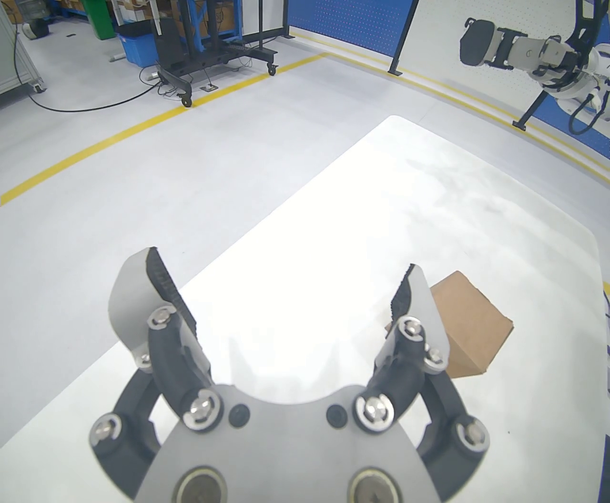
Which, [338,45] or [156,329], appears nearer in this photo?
[156,329]

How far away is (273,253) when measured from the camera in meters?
0.34

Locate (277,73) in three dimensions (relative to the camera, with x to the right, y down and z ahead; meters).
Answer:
(-0.147, -1.811, 2.197)

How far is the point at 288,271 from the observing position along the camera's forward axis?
0.33m

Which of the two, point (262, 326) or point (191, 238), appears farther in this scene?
point (191, 238)

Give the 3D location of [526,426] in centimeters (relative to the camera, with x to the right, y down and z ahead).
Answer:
(29.8, 21.7, 25.5)

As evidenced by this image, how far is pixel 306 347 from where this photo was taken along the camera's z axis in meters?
0.28

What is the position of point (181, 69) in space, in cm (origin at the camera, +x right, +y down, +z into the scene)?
(-84.6, -142.7, 166.8)

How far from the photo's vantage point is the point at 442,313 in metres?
0.23

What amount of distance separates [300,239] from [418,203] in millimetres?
260

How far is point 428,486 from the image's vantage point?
4.6 cm

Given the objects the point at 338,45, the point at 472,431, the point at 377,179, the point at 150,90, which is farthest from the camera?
the point at 338,45

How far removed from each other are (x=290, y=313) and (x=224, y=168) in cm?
129.2

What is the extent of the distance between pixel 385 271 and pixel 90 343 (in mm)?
1028

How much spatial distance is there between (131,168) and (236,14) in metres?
2.28

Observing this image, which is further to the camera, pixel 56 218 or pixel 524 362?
pixel 56 218

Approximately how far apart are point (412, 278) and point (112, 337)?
1048 millimetres

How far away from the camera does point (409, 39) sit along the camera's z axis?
7.322ft

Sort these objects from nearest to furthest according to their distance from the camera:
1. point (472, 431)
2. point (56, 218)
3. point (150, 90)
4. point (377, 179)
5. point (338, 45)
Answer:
point (472, 431) → point (377, 179) → point (56, 218) → point (150, 90) → point (338, 45)

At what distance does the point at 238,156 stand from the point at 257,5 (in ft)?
7.90

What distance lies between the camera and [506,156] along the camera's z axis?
1.79 m

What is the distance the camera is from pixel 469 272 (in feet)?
1.21

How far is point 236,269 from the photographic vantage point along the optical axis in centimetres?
31.7
